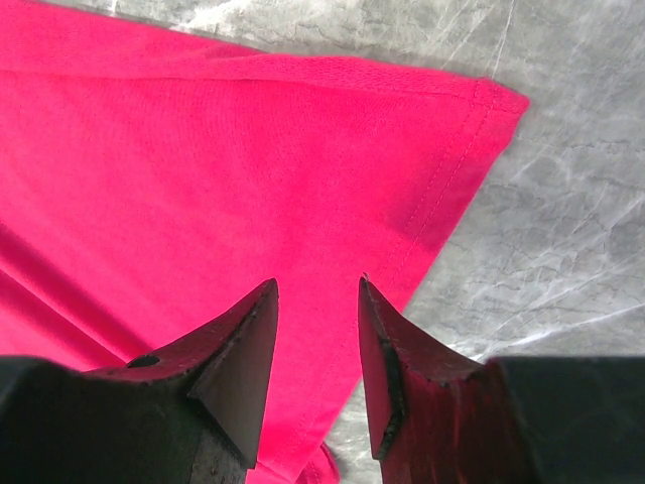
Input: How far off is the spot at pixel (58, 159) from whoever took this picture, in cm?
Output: Around 20.0 cm.
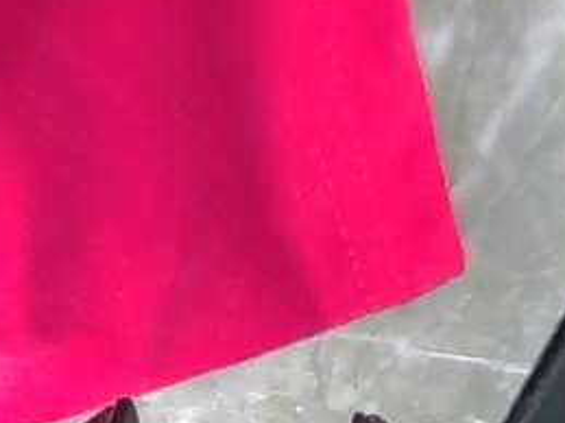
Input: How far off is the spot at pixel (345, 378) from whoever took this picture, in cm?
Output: Around 18.1 cm.
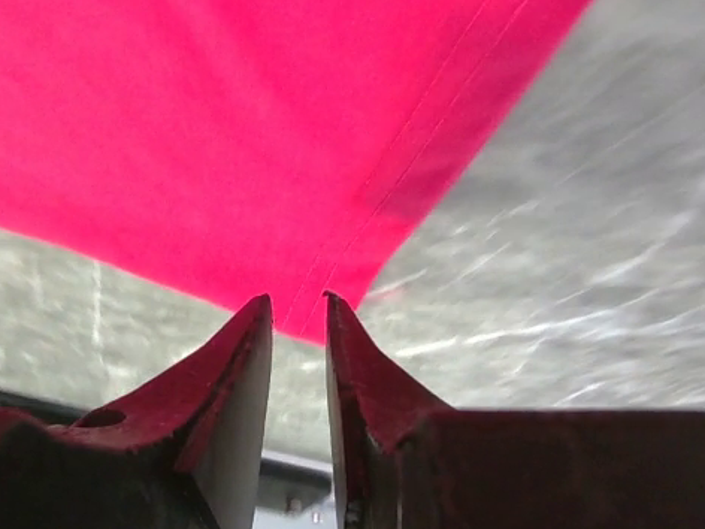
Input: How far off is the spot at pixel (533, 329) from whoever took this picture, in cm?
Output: Around 22.5 cm.
